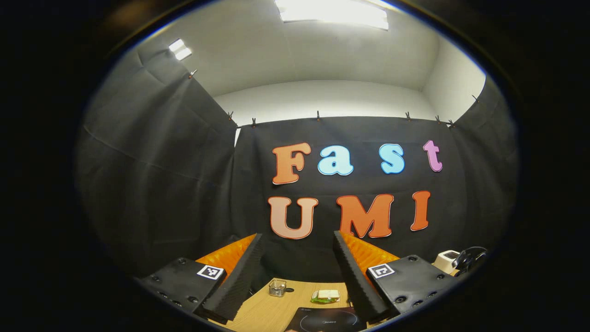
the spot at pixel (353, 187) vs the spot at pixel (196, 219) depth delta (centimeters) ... 17.6
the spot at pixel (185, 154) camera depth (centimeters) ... 62.4
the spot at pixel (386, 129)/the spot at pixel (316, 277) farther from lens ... spot at pixel (386, 129)
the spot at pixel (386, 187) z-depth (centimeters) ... 72.6
